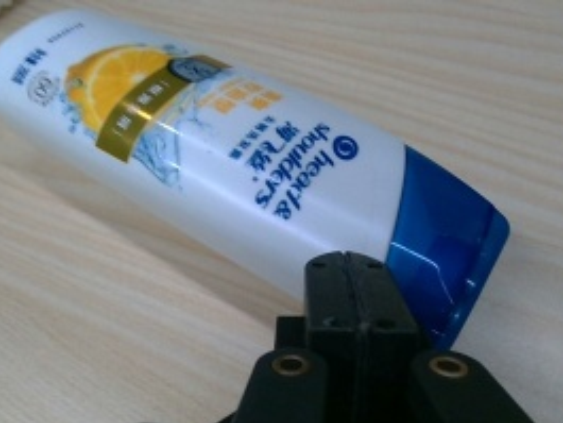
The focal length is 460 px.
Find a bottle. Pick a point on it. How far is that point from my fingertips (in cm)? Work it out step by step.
Where the fingertips would meet: at (333, 281), depth ≈ 11.2 cm
Bottle: at (283, 181), depth ≈ 11.9 cm
Ahead = object depth - fingertip depth = 11.9 - 11.2 = 0.7 cm
Right of the fingertips ≈ -1.2 cm
Down from the fingertips ≈ -2.5 cm
Straight-line distance = √(ahead² + right² + down²) = √(0.7² + (-1.2)² + (-2.5)²) = 2.9 cm
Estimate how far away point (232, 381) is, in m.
0.132
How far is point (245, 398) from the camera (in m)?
0.063
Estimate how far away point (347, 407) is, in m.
0.077
